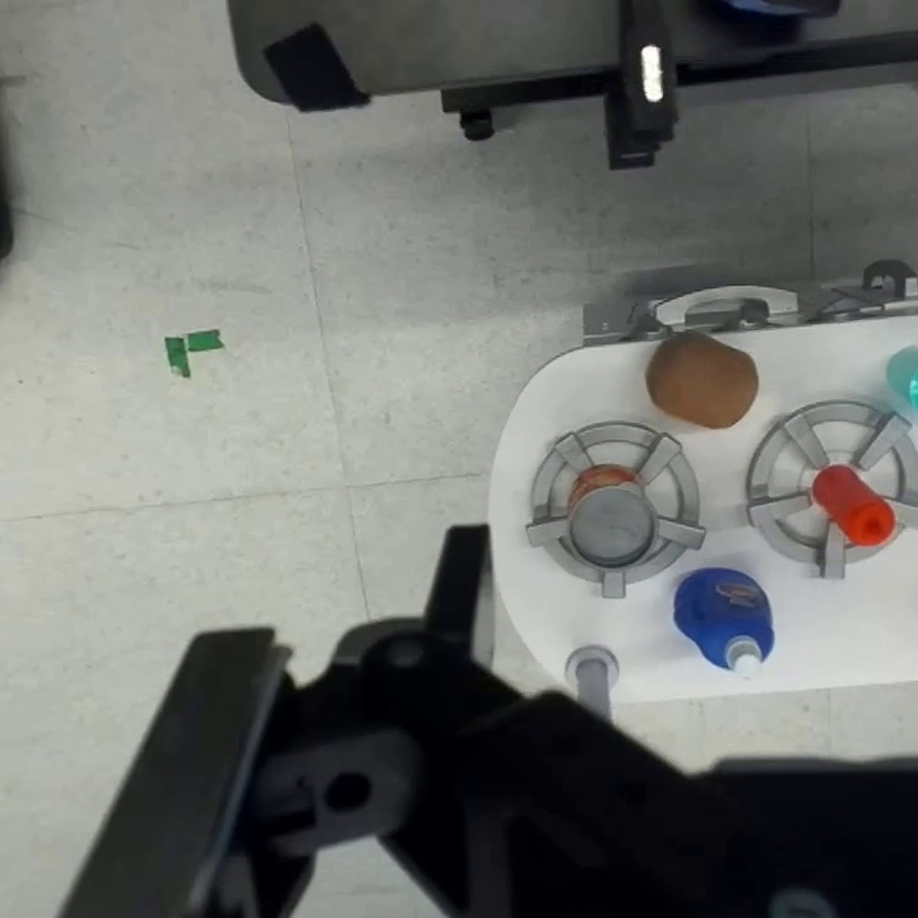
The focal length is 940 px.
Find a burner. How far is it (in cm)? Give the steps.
Location: (778, 501)
Endpoints: (759, 530), (910, 437)
Size in pixels = √((910 - 759)² + (530 - 437)²) = 177 px
Real size ≈ 13.4 cm
Depth = focal length · real size / size in pixels = 940 · 13.4 / 177 = 71.2 cm
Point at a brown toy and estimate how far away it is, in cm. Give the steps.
Location: (699, 374)
Endpoints: (652, 359), (751, 403)
Size in pixels = √((751 - 652)² + (403 - 359)²) = 108 px
Real size ≈ 7.7 cm
Depth = focal length · real size / size in pixels = 940 · 7.7 / 108 = 67.0 cm
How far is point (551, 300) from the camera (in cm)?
115.8
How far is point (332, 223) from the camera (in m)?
1.135
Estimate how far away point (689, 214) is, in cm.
113.1
